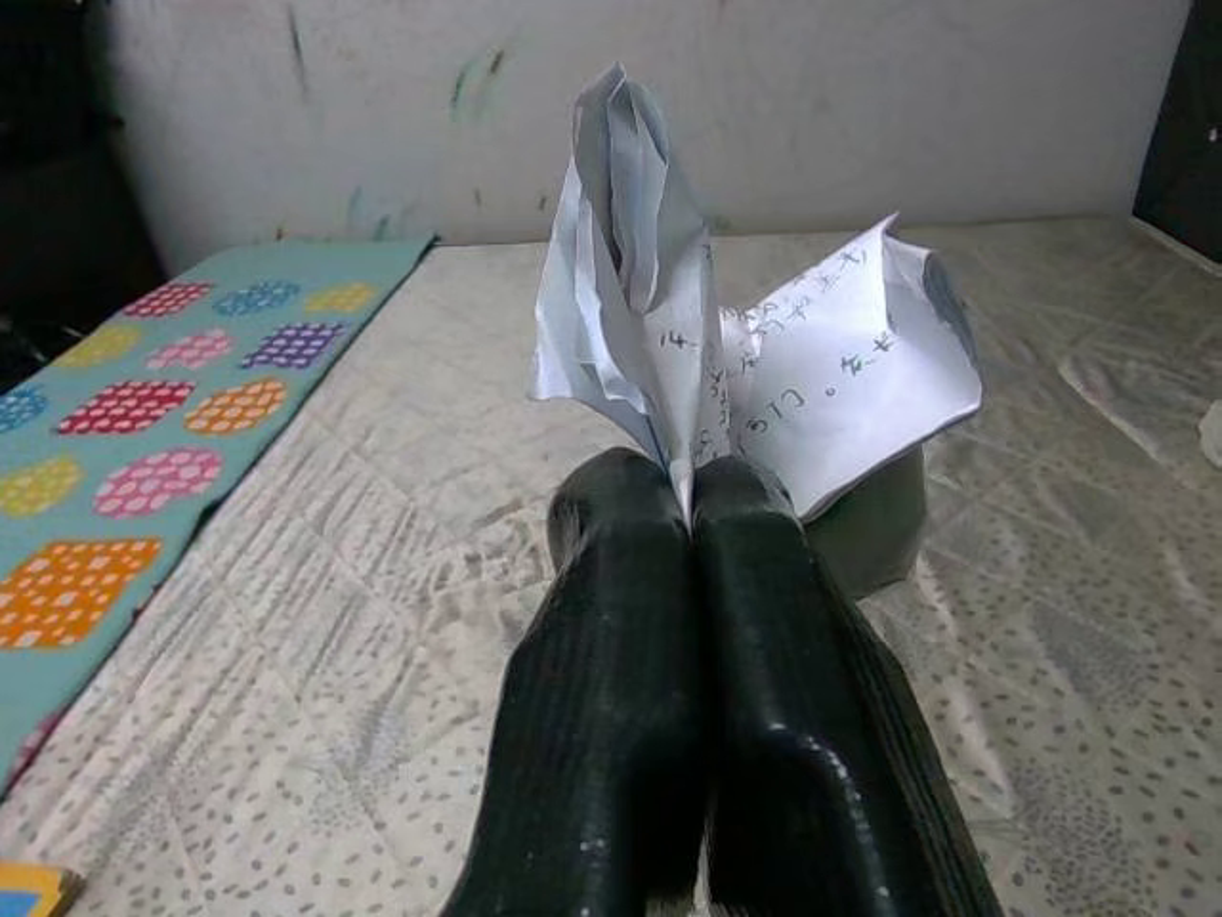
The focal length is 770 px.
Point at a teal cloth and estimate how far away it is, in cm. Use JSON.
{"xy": [281, 306], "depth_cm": 121.2}
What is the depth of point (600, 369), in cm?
10.0
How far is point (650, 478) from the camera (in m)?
0.09
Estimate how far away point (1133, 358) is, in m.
0.92
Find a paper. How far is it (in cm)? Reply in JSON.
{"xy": [821, 381], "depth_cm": 12.7}
